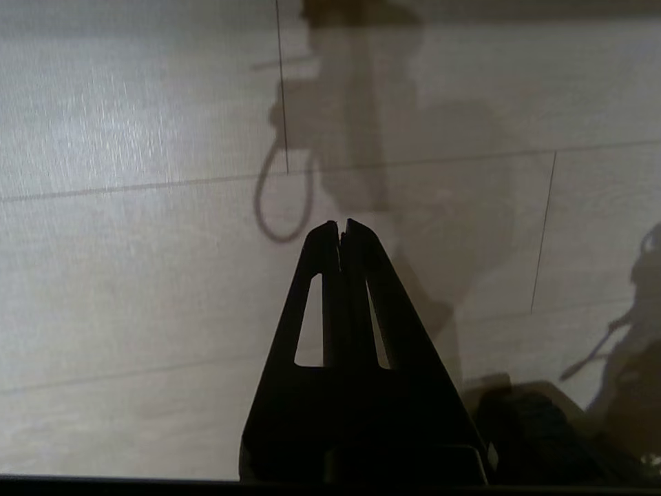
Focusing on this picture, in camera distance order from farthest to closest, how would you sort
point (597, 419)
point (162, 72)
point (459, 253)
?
point (597, 419)
point (459, 253)
point (162, 72)

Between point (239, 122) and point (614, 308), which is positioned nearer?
point (239, 122)

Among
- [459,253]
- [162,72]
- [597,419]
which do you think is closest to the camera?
[162,72]

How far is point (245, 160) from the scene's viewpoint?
0.426 m

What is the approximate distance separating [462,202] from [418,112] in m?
0.110

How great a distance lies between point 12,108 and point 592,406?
30.98 inches

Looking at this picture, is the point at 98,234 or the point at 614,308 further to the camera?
the point at 614,308

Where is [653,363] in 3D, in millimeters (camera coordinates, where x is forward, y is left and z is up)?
(654, -453, -163)

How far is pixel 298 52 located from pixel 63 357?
387 mm

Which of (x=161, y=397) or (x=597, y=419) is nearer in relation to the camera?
(x=161, y=397)

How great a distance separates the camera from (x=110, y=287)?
1.423 ft

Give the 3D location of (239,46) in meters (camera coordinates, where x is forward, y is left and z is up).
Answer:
(0.392, 0.081, 0.178)

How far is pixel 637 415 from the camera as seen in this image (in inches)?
26.96

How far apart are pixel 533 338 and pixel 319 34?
44.8 cm

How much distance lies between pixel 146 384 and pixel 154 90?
308 mm

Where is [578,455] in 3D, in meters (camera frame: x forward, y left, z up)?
(0.499, -0.269, -0.226)

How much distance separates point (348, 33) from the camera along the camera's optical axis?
411 mm

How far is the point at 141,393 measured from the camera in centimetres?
48.1

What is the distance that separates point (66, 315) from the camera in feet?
1.417

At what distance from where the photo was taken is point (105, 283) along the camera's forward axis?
1.415 feet

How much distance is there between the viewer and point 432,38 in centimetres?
43.0

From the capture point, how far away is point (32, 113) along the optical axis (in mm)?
368

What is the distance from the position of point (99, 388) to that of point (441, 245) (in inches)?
16.03
